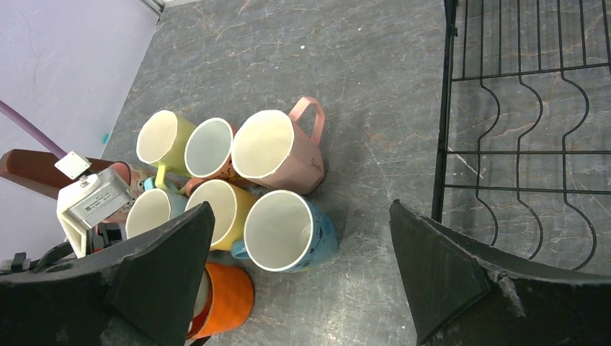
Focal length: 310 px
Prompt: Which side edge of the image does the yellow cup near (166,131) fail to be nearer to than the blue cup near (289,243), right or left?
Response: right

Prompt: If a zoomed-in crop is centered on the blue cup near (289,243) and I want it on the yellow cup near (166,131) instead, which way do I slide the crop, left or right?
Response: left

